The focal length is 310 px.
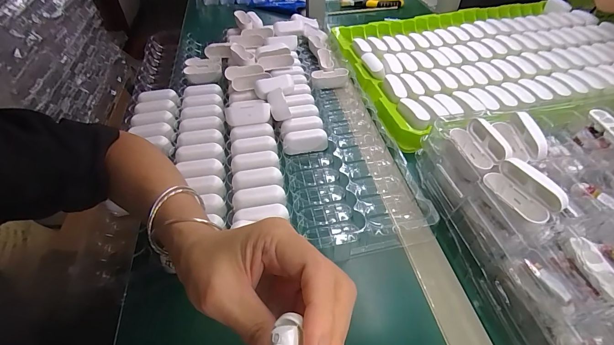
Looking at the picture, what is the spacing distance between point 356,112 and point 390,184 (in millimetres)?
161

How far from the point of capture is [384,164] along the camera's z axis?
0.435 metres

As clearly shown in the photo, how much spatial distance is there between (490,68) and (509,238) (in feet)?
1.202

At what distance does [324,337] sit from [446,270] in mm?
248

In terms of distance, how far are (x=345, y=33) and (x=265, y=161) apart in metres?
0.432

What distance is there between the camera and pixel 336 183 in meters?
0.419

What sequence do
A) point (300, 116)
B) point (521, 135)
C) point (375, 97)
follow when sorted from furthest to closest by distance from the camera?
1. point (375, 97)
2. point (300, 116)
3. point (521, 135)

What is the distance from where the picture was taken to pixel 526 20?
2.162ft

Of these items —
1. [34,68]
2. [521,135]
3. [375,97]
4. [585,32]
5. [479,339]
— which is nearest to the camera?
[479,339]

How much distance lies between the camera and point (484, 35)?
0.624 m

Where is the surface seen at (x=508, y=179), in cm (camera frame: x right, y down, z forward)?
(20.1, 0.7, 31.3)

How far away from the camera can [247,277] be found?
0.182 m

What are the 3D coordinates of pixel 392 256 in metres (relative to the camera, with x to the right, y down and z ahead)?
(0.094, 0.093, 0.346)

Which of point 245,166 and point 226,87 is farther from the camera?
point 226,87

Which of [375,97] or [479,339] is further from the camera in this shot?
[375,97]

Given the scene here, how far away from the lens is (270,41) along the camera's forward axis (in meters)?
0.596

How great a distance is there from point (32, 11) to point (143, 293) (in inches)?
31.75

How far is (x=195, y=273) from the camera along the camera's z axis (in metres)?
0.187

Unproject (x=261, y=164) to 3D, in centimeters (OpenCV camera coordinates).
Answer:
(-6.0, -1.0, 41.0)

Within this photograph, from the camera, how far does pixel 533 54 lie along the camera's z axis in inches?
22.41

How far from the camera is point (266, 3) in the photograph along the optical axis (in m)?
0.850

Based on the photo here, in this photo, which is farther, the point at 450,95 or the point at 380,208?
the point at 450,95

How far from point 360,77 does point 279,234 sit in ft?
1.484
